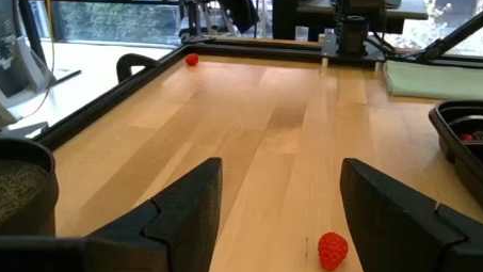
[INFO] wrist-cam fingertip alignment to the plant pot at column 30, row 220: 6 in to the left; 3 in down
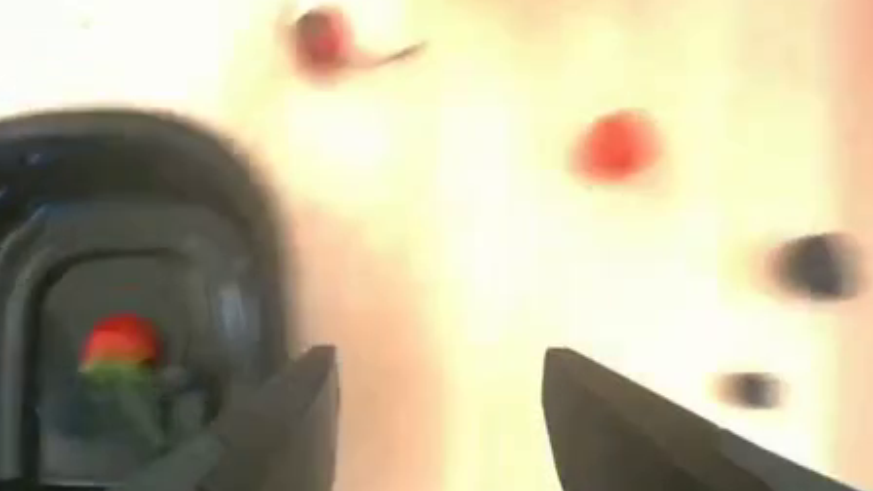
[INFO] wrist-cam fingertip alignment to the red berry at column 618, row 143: 3 in to the right; 1 in up
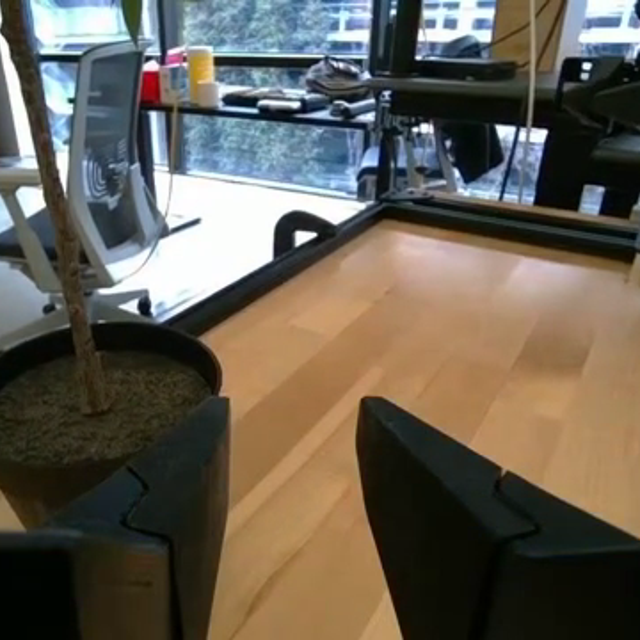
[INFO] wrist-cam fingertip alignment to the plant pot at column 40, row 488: 4 in to the left; 4 in down
